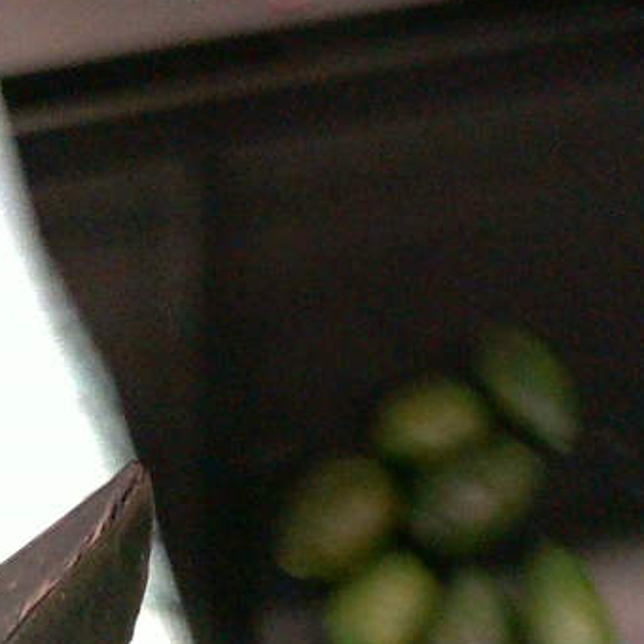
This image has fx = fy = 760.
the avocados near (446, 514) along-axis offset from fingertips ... 28 centimetres
